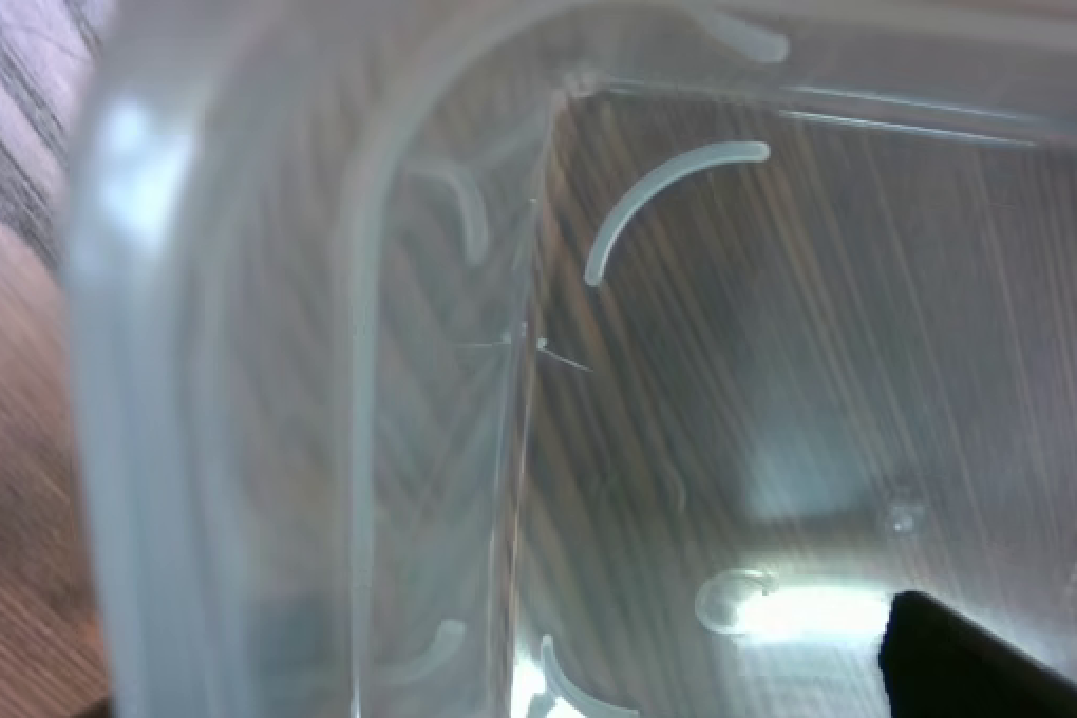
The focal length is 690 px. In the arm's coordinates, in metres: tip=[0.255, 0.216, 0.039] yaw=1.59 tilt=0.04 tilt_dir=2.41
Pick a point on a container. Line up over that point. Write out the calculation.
Container: at (649, 326)
Going straight down, the gripper lands at: (602, 437)
Error right in the image ≈ 0.008 m
Error up in the image ≈ 0.025 m
Image right, in the arm's axes = (cos(yaw), sin(yaw)) = (cos(1.59), sin(1.59)) = (-0.019, 1.000)
Image up, in the arm's axes = (-sin(yaw), cos(yaw)) = (-1.000, -0.019)
Move = error right * image right + error up * image up = 0.008 * (-0.019, 1.000) + 0.025 * (-1.000, -0.019) = (-0.025, 0.008) m
Target = tip + move = (0.255, 0.216) + (-0.025, 0.008) = (0.230, 0.224) m
Distance to move = sqrt((-0.025)^2 + 0.008^2) = 0.026 m
Lined up already (within 0.02 m)? 0.026 >= 0.02, so no
